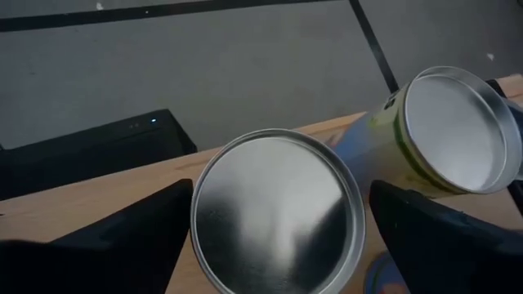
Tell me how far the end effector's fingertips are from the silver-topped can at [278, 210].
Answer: 8 mm.
